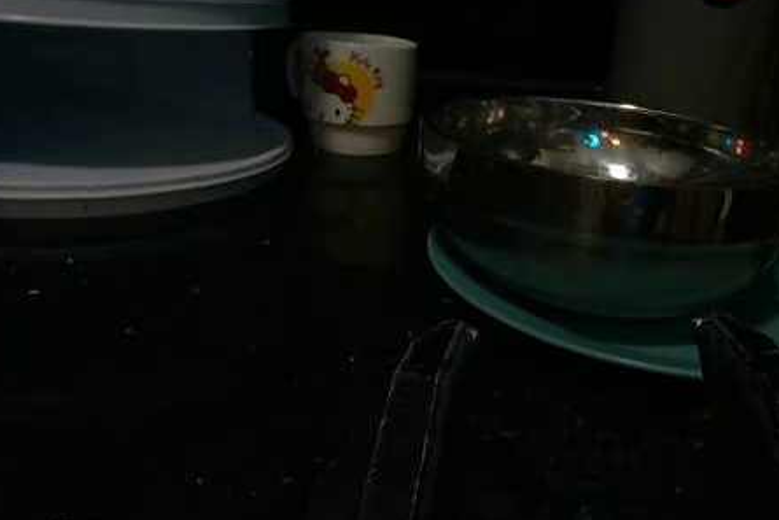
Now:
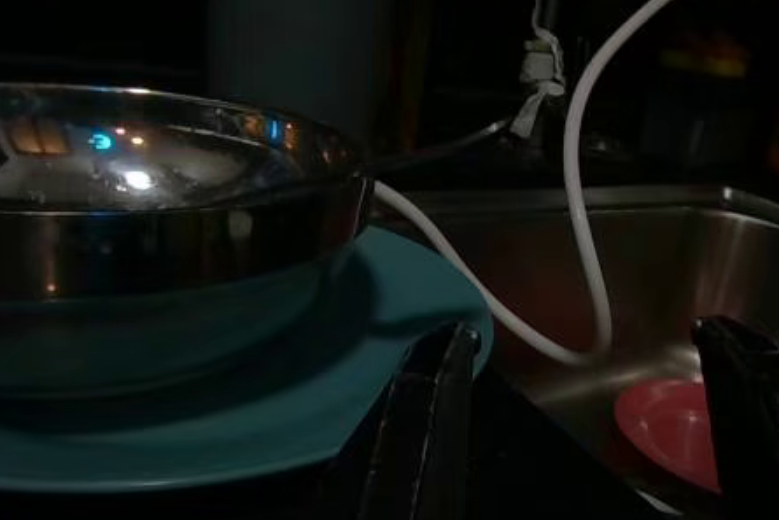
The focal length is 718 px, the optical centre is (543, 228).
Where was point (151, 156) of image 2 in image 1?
[626, 153]
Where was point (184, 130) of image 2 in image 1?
[656, 136]
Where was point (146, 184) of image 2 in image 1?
[623, 172]
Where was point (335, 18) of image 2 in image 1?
[727, 41]
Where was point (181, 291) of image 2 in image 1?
[702, 249]
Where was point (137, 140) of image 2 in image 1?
[616, 142]
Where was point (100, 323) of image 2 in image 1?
[648, 267]
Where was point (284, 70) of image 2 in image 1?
[680, 87]
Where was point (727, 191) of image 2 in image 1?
out of view
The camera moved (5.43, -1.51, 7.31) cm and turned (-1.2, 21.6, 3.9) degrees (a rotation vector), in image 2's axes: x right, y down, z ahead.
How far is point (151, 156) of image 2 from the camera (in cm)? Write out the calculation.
In image 1: (626, 153)
Lens distortion: small
Corrected for the turn = (626, 153) rotated by (1.2, -21.6, -3.9) degrees = (344, 139)
Disparity in x = 344 - 151 = 193 px
Pixels from centre = 344 - 543 = -199 px
Depth = (focal length * move right - pixels from centre * move ahead) / disparity = (718 * 5.43 - (-199) * 7.31) / 193 = (3898.74 - (-1454.69)) / 193 = 5353.43 / 193 = 27.7 cm
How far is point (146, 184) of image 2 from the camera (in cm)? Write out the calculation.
In image 1: (623, 172)
Lens distortion: small
Corrected for the turn = (623, 172) rotated by (1.2, -21.6, -3.9) degrees = (343, 159)
Disparity in x = 343 - 146 = 197 px
Pixels from centre = 343 - 543 = -200 px
Depth = (focal length * move right - pixels from centre * move ahead) / disparity = (718 * 5.43 - (-200) * 7.31) / 197 = (3898.74 - (-1462)) / 197 = 5360.74 / 197 = 27.2 cm
